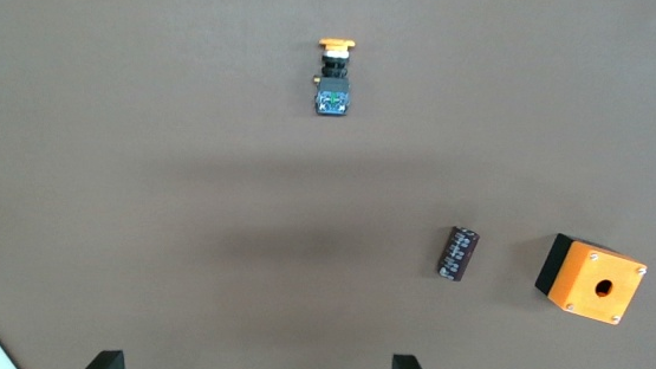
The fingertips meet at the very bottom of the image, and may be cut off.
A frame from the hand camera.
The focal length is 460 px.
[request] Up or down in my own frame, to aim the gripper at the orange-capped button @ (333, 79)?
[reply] It's up.
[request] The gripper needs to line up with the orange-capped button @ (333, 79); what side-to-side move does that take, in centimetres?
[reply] Approximately 5.9 centimetres to the right.
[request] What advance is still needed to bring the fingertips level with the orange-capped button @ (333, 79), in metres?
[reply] Roughly 0.351 metres.
